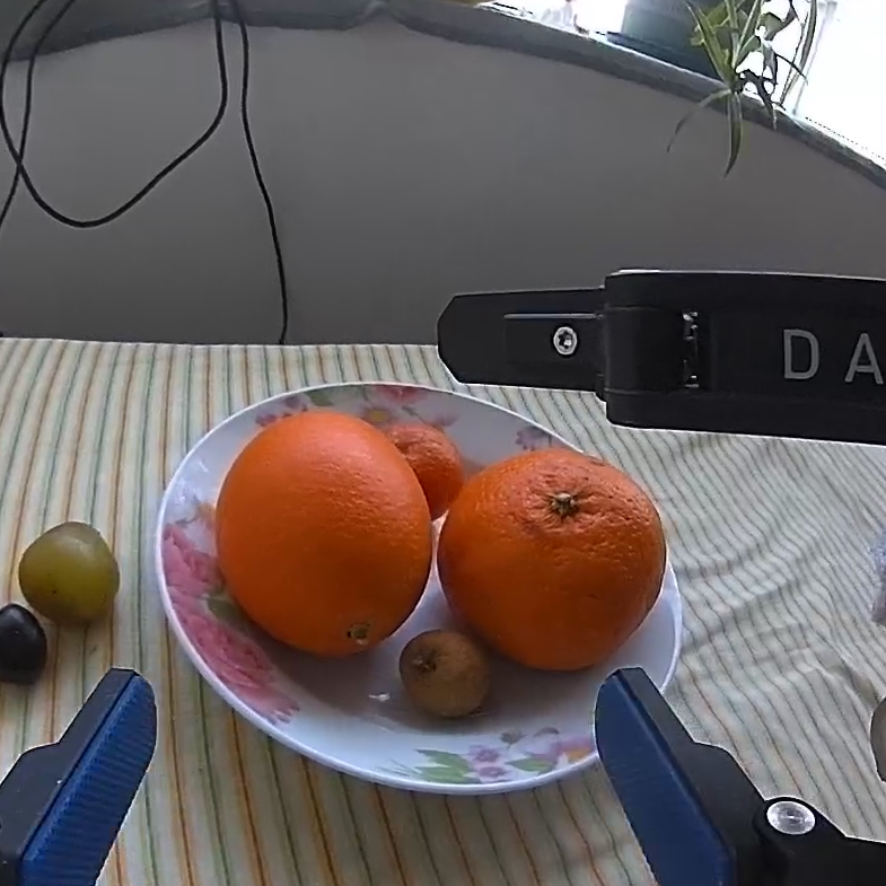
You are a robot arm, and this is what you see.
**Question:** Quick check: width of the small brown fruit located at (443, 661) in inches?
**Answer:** 1.0 inches

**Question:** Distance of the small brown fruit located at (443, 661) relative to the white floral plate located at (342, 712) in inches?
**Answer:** 1.3 inches

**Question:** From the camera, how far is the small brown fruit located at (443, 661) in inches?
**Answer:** 7.7 inches

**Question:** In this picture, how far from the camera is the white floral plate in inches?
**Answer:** 7.3 inches

